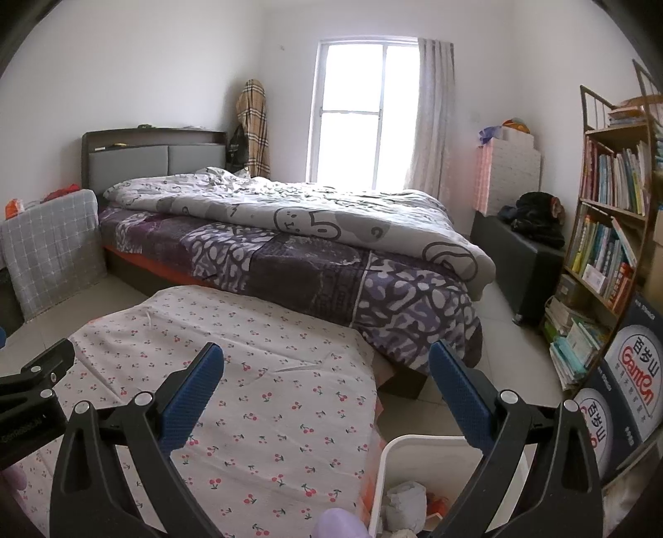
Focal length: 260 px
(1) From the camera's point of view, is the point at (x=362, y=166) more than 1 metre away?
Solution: Yes
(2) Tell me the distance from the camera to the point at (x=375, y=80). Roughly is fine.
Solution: About 2.1 metres
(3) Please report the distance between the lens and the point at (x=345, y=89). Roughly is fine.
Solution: About 2.2 metres
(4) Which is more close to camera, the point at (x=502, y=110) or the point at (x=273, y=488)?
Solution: The point at (x=273, y=488)
